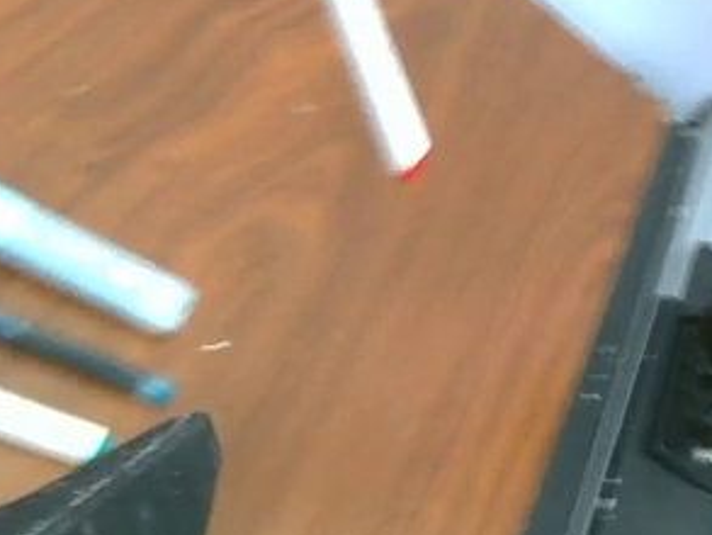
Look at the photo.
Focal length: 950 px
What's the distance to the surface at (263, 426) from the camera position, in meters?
0.405 m
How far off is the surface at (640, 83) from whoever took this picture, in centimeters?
73.1 cm
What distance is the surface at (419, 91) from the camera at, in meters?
0.583 m
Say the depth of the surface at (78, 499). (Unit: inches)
4.4 in
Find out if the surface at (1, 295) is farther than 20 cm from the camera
yes
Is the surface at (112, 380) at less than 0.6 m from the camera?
yes
